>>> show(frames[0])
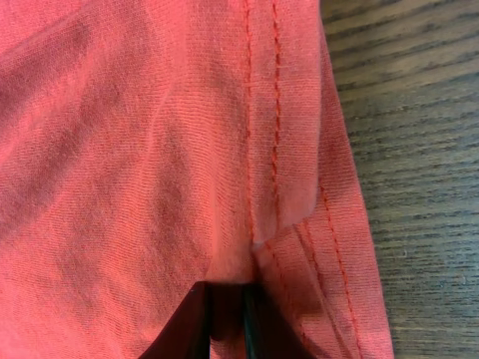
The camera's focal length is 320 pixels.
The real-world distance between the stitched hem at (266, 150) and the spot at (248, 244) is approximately one inch.
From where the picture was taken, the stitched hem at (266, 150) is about three inches away.
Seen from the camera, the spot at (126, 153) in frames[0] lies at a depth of four inches.
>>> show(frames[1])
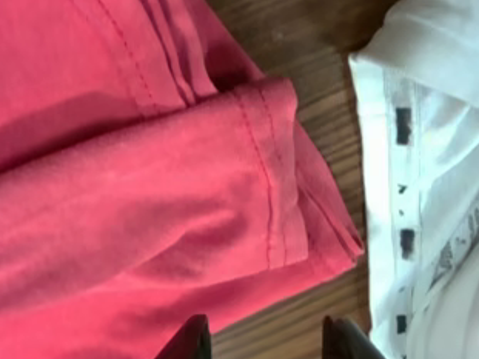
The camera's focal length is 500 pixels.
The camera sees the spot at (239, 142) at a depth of six inches.
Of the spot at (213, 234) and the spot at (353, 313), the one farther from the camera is the spot at (353, 313).
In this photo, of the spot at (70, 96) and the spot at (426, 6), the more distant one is the spot at (70, 96).
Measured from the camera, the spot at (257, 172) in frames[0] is three inches away.
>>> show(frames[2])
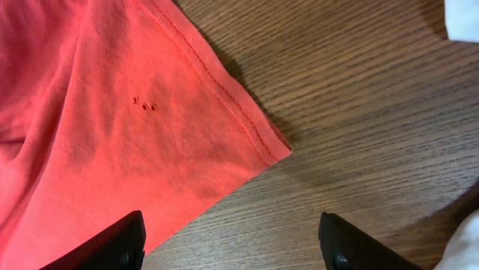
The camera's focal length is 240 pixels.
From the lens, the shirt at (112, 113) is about six inches away.
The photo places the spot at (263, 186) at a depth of six inches.
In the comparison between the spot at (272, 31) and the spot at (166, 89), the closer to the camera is the spot at (272, 31).
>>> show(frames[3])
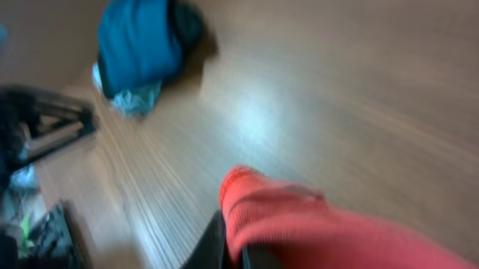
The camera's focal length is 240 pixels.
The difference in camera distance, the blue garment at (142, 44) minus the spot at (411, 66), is five inches.
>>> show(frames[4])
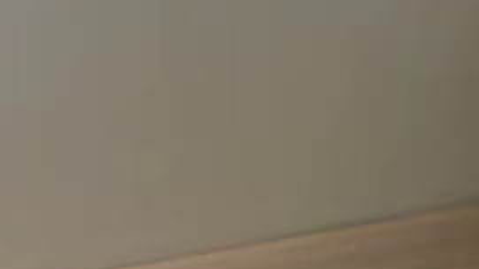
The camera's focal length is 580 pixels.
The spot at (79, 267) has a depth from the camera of twenty-eight inches.
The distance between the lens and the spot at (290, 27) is twenty-three inches.
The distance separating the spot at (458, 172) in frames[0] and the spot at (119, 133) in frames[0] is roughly four inches.
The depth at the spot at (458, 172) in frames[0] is three inches.
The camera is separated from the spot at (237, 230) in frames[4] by twenty-six inches.
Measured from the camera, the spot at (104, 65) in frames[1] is six inches away.
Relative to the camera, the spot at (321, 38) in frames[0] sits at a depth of three inches.
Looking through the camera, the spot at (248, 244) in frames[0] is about four inches away.
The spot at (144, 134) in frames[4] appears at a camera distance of twenty-five inches.
